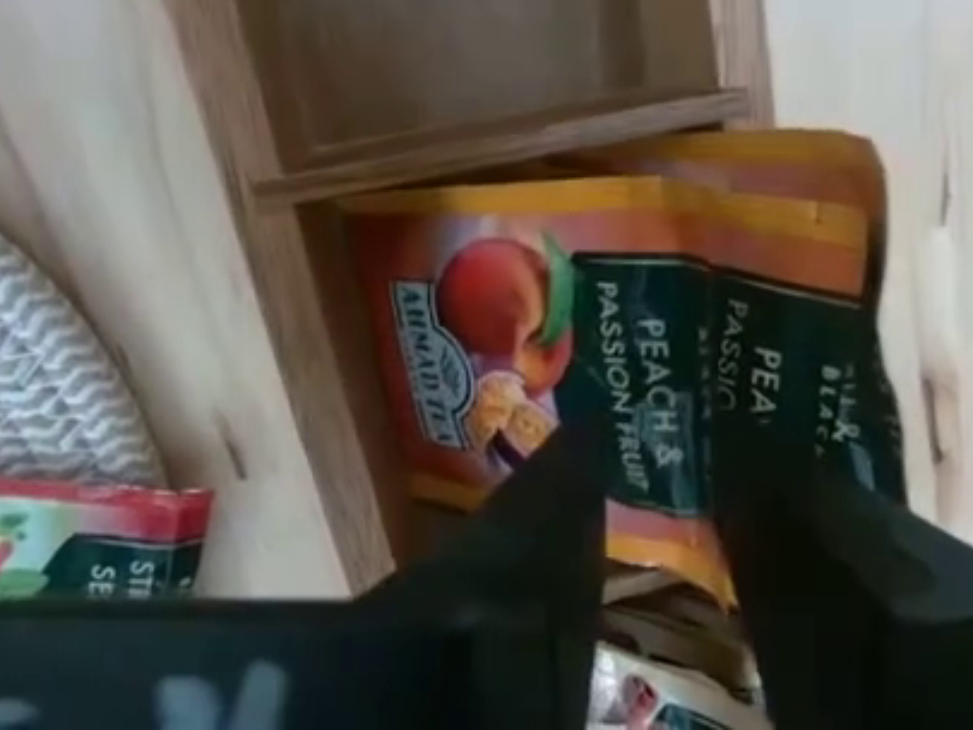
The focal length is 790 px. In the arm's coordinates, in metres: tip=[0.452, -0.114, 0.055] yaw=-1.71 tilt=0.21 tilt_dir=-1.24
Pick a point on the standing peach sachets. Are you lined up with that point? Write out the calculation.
Standing peach sachets: pixel (661, 385)
Going straight down, the gripper lands at: (652, 418)
Error right in the picture ~ 0.001 m
Error up in the picture ~ 0.005 m
Picture right, in the arm's axes = (cos(yaw), sin(yaw)) = (cos(-1.71), sin(-1.71)) = (-0.139, -0.990)
Picture up, in the arm's axes = (-sin(yaw), cos(yaw)) = (0.990, -0.139)
Move = error right * picture right + error up * picture up = 0.001 * (-0.139, -0.990) + 0.005 * (0.990, -0.139) = (0.005, -0.002) m
Target = tip + move = (0.452, -0.114) + (0.005, -0.002) = (0.457, -0.116) m
Length of the move = sqrt(0.005**2 + (-0.002)**2) = 0.005 m
Lined up (within 0.02 m)? 0.005 < 0.02, so yes
